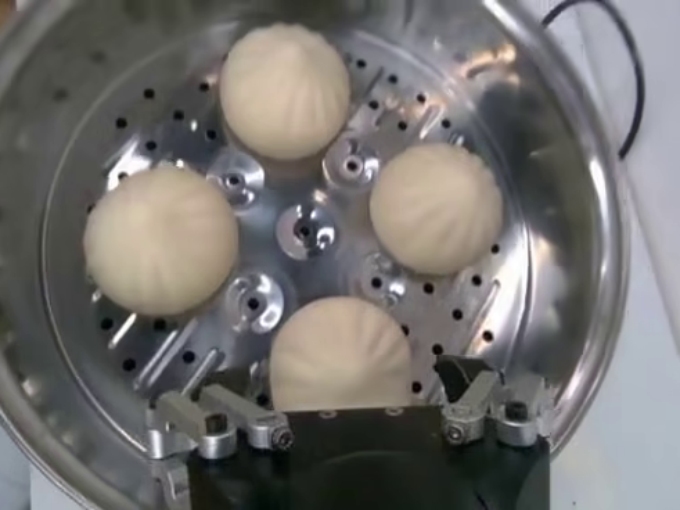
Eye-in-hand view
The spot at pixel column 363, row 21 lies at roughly 29.8 centimetres from the camera.
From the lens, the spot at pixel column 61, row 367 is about 21.7 centimetres away.
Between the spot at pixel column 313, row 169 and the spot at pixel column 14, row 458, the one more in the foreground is the spot at pixel column 313, row 169.
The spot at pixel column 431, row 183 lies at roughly 24.6 centimetres from the camera.
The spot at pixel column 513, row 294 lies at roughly 28.2 centimetres from the camera.
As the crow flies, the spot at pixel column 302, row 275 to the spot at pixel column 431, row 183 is 8.8 centimetres.
